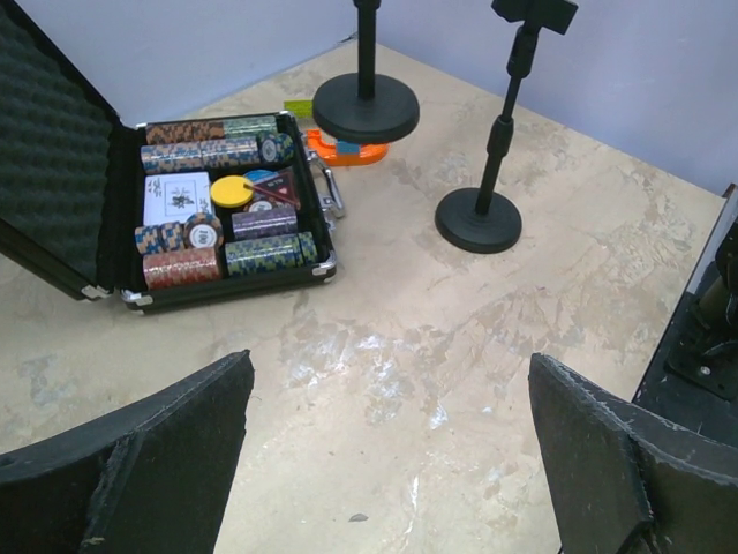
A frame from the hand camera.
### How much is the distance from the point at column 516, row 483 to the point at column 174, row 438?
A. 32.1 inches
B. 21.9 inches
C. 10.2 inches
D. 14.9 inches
D.

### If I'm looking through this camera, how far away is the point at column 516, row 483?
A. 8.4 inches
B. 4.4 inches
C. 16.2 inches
C.

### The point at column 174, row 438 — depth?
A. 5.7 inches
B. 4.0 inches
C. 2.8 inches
B.

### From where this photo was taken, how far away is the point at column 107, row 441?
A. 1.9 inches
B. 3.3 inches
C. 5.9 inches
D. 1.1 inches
B.

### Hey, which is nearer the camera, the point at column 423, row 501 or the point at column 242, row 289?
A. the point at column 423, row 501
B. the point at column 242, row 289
A.

